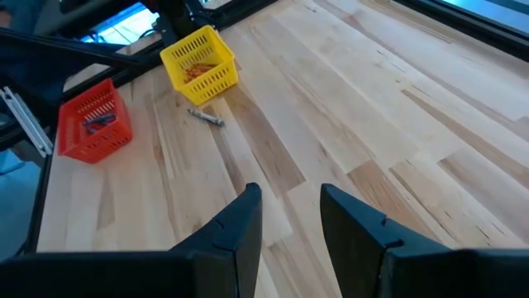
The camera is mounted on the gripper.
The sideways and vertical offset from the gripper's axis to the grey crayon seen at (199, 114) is 13cm left and 5cm down.
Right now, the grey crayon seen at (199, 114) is 39cm from the gripper tips.
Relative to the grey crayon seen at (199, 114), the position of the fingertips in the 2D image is lower.
